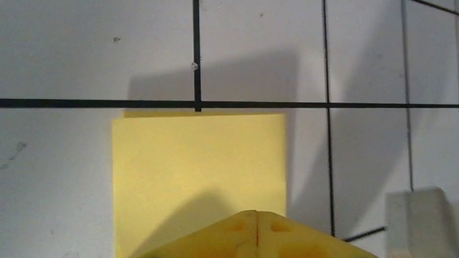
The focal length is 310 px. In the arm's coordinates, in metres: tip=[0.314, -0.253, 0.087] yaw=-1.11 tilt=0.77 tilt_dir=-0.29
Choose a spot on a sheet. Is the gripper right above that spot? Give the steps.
Sheet: pixel (198, 160)
Going straight down, the gripper lands at: (167, 188)
Offset right in the picture: about 0.017 m
Offset up in the picture: about 0.014 m
Picture right, in the arm's axes = (cos(yaw), sin(yaw)) = (cos(-1.11), sin(-1.11)) = (0.445, -0.896)
Picture up, in the arm's axes = (-sin(yaw), cos(yaw)) = (0.896, 0.445)
Move = offset right * picture right + offset up * picture up = 0.017 * (0.445, -0.896) + 0.014 * (0.896, 0.445) = (0.020, -0.009) m
Goal = tip + move = (0.314, -0.253) + (0.020, -0.009) = (0.334, -0.262) m
Length of the move = sqrt(0.020^2 + (-0.009)^2) = 0.022 m
Lined up (within 0.02 m)? 0.022 >= 0.02, so no
